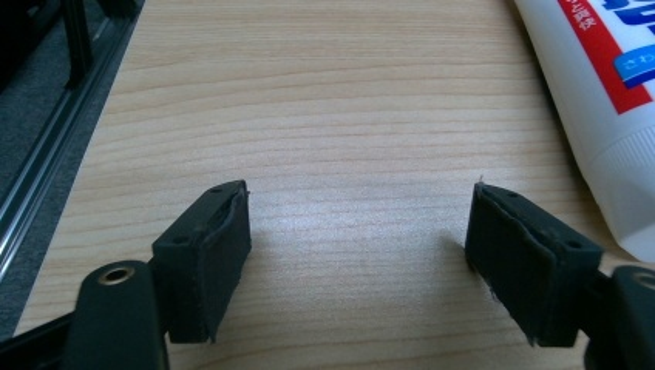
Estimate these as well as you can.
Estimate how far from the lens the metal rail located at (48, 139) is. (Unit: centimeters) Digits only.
89.2
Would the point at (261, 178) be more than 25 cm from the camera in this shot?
no
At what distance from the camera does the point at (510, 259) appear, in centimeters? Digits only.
7.4
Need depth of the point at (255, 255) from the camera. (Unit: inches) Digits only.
4.2
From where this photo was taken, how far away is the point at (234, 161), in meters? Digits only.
0.122
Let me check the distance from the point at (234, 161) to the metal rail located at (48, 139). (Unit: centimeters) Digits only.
105.6
